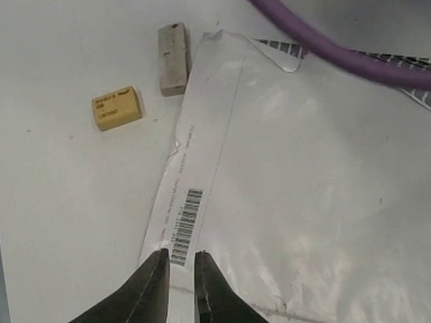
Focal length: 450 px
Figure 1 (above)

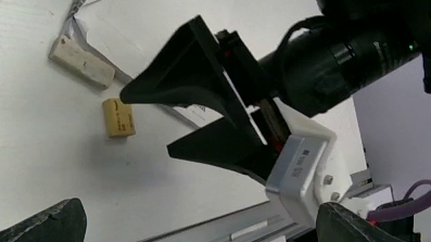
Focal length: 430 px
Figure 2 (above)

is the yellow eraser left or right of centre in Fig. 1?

left

